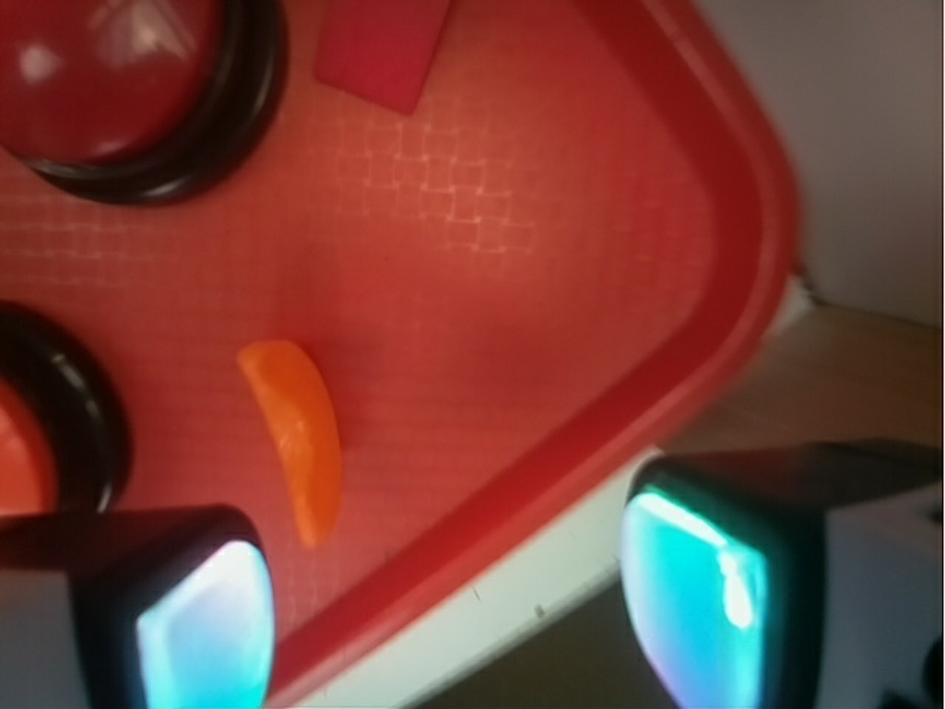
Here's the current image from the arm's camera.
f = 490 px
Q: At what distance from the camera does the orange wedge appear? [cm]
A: ~13.5 cm.
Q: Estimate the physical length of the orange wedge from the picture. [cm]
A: ~5.7 cm.
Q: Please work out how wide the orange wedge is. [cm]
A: ~1.8 cm.
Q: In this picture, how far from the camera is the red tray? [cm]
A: ~15.4 cm.
